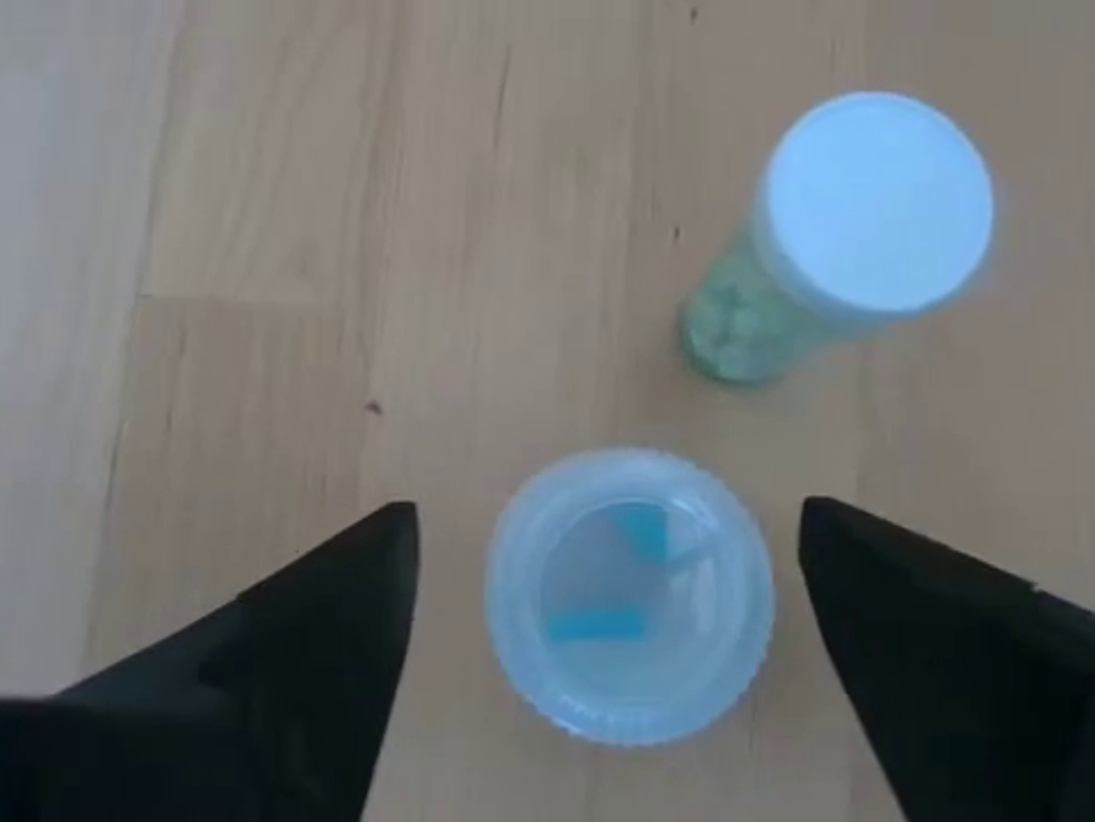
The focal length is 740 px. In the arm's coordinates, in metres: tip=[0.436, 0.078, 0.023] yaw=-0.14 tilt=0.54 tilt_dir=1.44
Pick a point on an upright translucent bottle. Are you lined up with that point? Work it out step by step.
Upright translucent bottle: at (628, 592)
Spot straight below the gripper: (628, 532)
Error right in the image ≈ -0.003 m
Error up in the image ≈ -0.006 m
Image right, in the arm's axes = (cos(yaw), sin(yaw)) = (cos(-0.14), sin(-0.14)) = (0.990, -0.140)
Image up, in the arm's axes = (-sin(yaw), cos(yaw)) = (0.140, 0.990)
Move = error right × image right + error up × image up = -0.003 × (0.990, -0.140) + (-0.006) × (0.140, 0.990) = (-0.004, -0.006) m
Goal = tip + move = (0.436, 0.078) + (-0.004, -0.006) = (0.432, 0.072) m
Distance to move = √((-0.004)² + (-0.006)²) = 0.007 m
Lined up (within 0.02 m)? 0.007 < 0.02, so yes
